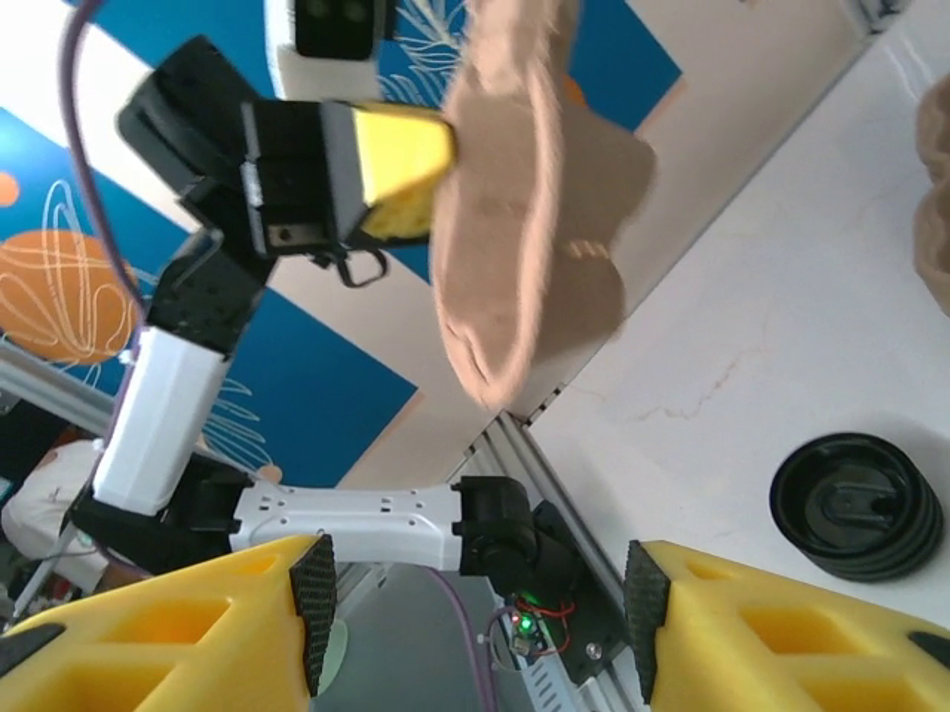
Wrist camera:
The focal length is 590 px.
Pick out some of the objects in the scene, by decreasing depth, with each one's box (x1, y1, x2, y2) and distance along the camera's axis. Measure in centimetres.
brown fabric item: [914, 76, 950, 316], 38.2 cm
black round lid: [770, 433, 943, 581], 37.6 cm
brown fabric item: [432, 0, 656, 408], 20.1 cm

